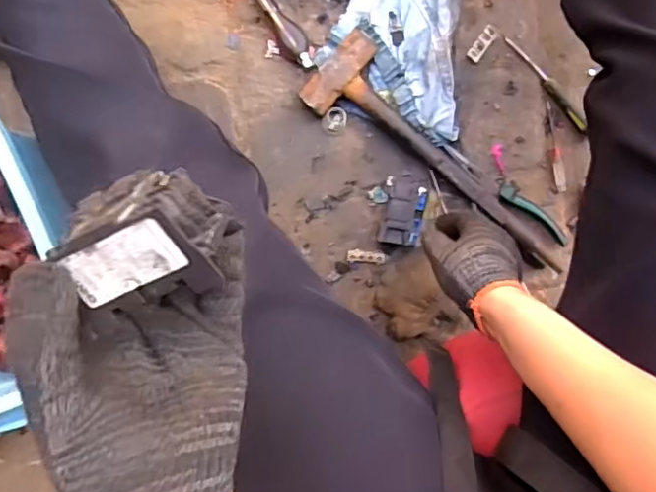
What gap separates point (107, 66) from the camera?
19.26 inches

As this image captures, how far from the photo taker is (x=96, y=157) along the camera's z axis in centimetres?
45.3

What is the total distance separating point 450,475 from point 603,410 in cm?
13.2

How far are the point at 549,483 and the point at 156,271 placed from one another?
1.042 ft

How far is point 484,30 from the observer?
0.64 metres

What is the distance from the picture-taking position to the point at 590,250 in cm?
45.1

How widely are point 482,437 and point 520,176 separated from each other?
325mm

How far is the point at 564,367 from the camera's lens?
0.39m

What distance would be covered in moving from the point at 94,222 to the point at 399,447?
305mm

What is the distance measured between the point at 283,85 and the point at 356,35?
0.10 metres

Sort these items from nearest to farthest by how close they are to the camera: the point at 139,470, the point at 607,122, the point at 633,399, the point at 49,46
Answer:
the point at 139,470 → the point at 633,399 → the point at 607,122 → the point at 49,46

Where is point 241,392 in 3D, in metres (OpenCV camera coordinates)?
(-0.042, 0.073, 0.308)

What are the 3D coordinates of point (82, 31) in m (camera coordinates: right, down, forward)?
(-0.202, -0.180, 0.514)

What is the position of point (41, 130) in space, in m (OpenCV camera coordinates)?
(-0.223, -0.093, 0.497)

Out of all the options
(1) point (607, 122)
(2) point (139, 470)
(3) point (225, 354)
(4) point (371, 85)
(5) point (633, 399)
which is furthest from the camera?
(4) point (371, 85)

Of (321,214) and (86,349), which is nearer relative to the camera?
(86,349)

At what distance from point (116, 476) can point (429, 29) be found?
0.54 m

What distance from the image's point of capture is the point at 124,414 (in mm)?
272

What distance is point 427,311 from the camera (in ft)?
2.29

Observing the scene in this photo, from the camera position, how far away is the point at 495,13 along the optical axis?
25.27 inches

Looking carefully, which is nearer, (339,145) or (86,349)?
(86,349)

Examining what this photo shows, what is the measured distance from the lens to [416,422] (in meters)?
0.47

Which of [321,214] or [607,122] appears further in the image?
[321,214]
